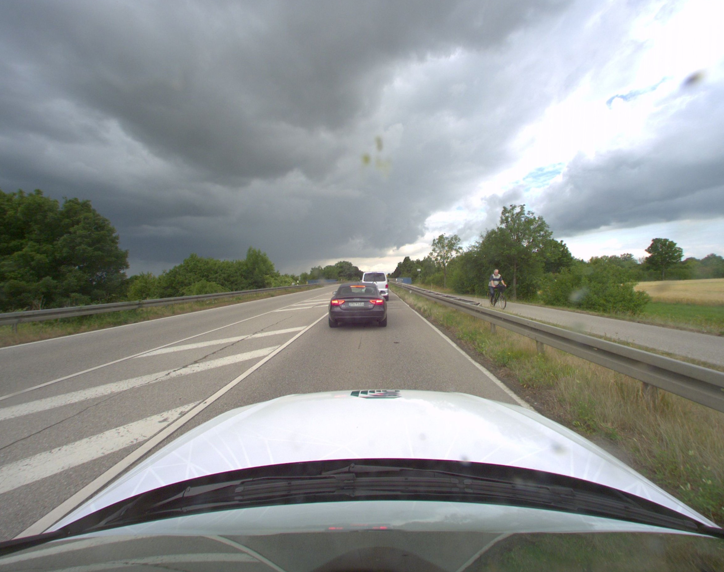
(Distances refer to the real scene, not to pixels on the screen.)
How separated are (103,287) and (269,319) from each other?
18.3m

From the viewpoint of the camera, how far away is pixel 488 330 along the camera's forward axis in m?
7.00

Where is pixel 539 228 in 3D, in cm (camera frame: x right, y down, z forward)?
(1027, -327, 1692)

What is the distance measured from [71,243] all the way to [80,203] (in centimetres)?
415

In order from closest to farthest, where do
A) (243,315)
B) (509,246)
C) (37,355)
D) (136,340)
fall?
(37,355) → (136,340) → (243,315) → (509,246)

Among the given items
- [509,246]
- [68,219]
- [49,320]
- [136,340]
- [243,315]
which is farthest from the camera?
[68,219]

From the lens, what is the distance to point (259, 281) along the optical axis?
111 feet

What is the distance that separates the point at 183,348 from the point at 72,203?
2254 centimetres

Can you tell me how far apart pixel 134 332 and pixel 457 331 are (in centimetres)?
965

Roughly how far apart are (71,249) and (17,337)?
16146 mm

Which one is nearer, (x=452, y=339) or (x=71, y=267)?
(x=452, y=339)

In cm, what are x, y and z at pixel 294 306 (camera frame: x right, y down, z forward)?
(-377, 113, 1708)

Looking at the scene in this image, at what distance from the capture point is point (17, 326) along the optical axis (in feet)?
28.3

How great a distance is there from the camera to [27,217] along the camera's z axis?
1912cm

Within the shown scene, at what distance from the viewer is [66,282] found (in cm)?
1937

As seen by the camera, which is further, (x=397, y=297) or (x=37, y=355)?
(x=397, y=297)

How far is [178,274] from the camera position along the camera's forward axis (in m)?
31.2

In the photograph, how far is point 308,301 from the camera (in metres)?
20.9

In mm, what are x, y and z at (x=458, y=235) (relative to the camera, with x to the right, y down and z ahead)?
(10878, -5595, 33093)

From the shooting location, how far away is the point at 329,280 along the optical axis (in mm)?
71646

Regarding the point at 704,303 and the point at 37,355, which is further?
the point at 704,303

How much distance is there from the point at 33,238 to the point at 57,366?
71.5 feet

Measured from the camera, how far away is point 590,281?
12996 millimetres
